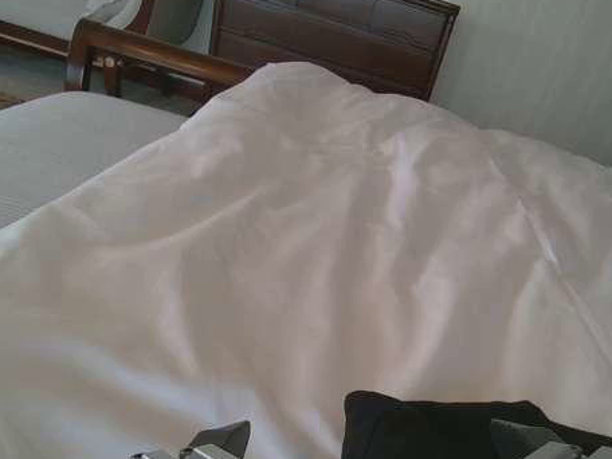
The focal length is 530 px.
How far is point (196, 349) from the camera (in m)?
0.307
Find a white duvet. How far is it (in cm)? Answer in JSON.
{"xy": [328, 239], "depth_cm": 49.7}
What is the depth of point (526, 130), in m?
3.250
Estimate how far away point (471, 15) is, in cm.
296.2
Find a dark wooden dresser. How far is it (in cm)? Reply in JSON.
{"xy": [381, 34], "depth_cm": 258.8}
